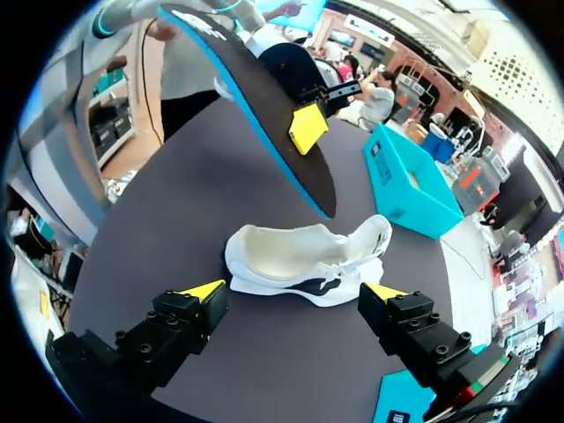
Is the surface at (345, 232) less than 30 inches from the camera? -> Yes.
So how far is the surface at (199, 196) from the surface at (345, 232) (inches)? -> 13.0 inches.
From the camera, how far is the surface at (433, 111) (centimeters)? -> 394.1 centimeters.
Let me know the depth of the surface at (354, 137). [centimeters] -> 73.6 centimeters.
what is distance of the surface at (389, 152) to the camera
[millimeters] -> 489 millimeters.
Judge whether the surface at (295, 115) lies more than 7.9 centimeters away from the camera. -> Yes.
